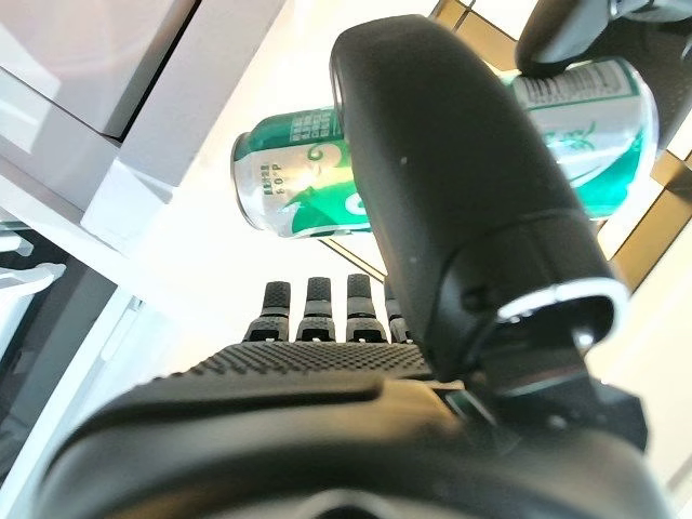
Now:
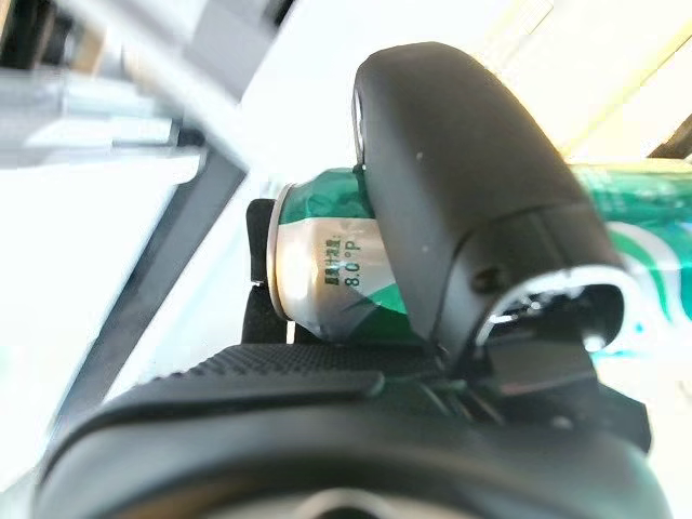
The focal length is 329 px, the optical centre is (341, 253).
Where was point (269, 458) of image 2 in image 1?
on the gripper
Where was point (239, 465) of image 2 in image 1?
on the gripper
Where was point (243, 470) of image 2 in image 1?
on the gripper
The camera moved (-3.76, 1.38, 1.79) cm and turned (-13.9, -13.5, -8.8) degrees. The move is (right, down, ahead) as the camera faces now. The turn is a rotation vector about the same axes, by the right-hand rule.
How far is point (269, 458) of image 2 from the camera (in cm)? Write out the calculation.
Same point in image 1: it moves with the camera, so can't triangulate
Estimated depth: about 4.4 cm
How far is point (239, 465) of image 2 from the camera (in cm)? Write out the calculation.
Same point in image 1: it moves with the camera, so can't triangulate
Estimated depth: about 4.4 cm
